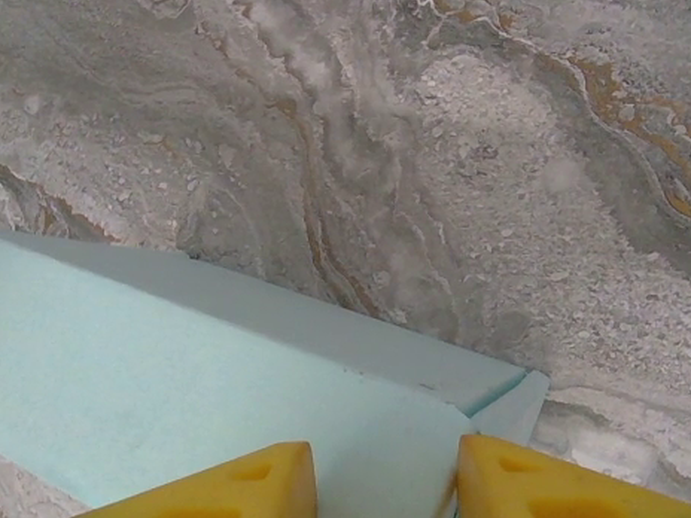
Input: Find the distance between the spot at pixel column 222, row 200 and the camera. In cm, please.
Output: 25.0 centimetres
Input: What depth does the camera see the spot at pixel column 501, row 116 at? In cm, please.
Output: 20.4 centimetres
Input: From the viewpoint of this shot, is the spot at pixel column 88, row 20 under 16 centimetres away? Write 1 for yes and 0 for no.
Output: 0
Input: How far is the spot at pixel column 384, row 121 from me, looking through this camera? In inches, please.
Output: 8.8 inches
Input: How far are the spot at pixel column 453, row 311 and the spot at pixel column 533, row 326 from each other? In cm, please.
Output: 2.8 centimetres
